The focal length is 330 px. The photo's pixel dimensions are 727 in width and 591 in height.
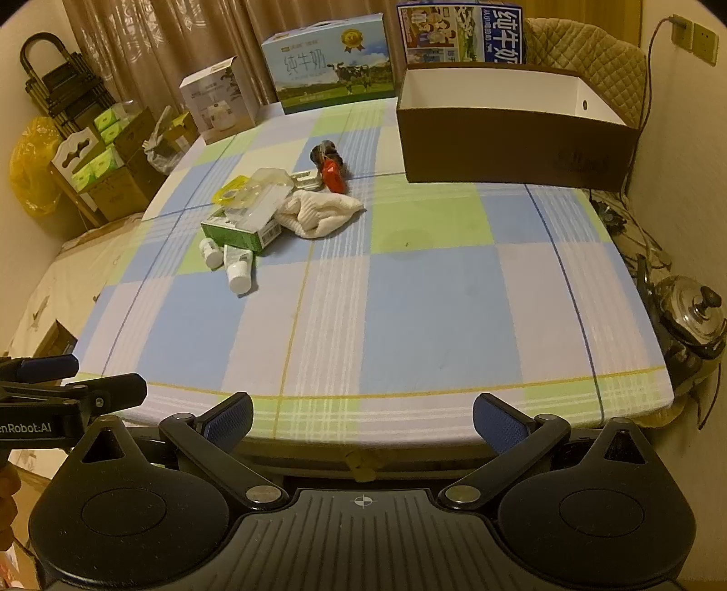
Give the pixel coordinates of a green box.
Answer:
[236, 232]

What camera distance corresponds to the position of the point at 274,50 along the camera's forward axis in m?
0.560

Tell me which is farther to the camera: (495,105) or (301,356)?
(495,105)

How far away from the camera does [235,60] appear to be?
0.596 meters

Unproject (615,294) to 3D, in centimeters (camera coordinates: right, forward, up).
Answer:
(28.1, 30.0, 2.2)

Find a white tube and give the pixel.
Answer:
(238, 270)

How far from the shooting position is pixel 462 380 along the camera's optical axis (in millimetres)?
291

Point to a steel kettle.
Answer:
(690, 318)

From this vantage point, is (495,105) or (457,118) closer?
(457,118)

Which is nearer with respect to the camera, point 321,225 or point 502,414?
point 502,414

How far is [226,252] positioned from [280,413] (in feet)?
0.798

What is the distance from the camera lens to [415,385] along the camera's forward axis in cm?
29.7

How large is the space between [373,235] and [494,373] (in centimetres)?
22.6

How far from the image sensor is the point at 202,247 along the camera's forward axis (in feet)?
1.444

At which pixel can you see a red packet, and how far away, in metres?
(331,175), 0.449 metres

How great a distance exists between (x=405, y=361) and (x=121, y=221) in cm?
145.6

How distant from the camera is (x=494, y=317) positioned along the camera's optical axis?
0.319 meters

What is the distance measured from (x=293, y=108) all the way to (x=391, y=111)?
0.244m

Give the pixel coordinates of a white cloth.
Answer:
[320, 213]

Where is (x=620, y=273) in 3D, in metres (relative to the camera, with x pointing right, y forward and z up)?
(0.303, 0.313, 0.049)

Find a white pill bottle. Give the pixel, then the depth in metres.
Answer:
(210, 252), 0.417 metres

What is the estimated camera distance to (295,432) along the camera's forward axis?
29.1 cm

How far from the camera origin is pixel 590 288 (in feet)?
1.023
